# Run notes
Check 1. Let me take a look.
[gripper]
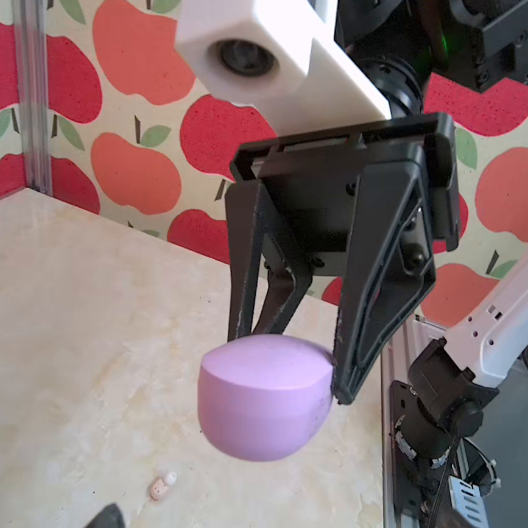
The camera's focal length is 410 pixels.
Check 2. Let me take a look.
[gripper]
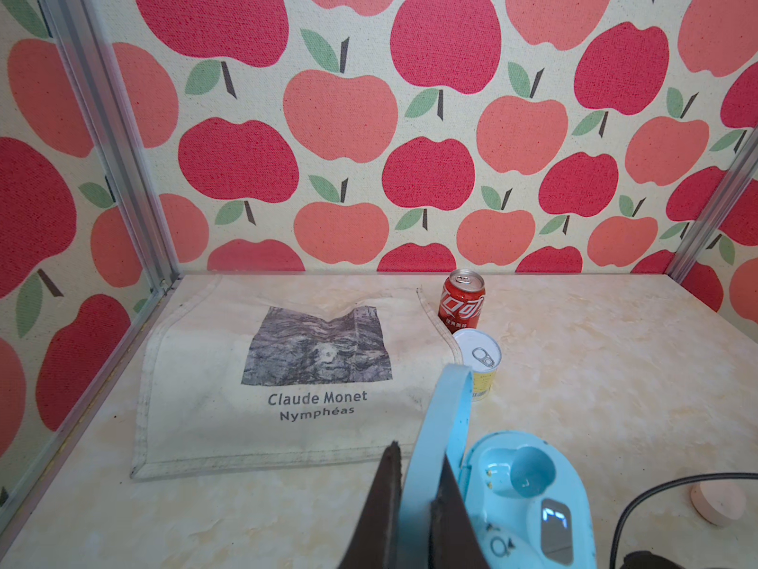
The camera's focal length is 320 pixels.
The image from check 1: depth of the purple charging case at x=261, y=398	11.5 centimetres
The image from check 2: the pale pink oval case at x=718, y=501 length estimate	5.9 centimetres
